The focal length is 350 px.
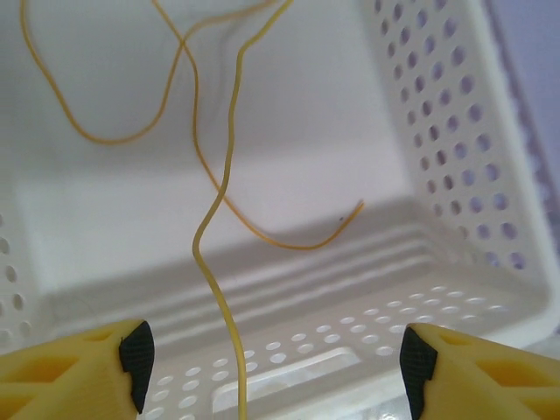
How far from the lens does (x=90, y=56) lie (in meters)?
0.203

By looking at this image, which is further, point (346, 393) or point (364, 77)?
point (364, 77)

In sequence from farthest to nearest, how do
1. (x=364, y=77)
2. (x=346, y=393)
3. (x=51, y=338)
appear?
(x=364, y=77)
(x=51, y=338)
(x=346, y=393)

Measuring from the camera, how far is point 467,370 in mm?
66

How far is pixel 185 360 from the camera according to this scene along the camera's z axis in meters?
0.201

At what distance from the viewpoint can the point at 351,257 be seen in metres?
0.218

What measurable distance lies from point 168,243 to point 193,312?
0.043 metres

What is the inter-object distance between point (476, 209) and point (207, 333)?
0.167 m

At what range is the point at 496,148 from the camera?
16.4 centimetres

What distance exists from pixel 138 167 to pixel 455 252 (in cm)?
19.7

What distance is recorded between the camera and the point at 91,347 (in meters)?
0.074

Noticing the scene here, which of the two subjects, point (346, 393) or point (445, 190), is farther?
point (445, 190)

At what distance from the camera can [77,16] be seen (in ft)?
0.668

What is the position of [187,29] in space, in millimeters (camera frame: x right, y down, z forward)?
(-54, -114, 212)

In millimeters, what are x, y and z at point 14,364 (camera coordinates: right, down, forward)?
(-51, 30, 67)

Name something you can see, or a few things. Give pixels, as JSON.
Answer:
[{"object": "thin yellow cable", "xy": [226, 175]}]

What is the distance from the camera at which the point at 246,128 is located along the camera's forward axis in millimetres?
214

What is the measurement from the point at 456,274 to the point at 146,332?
0.187 meters
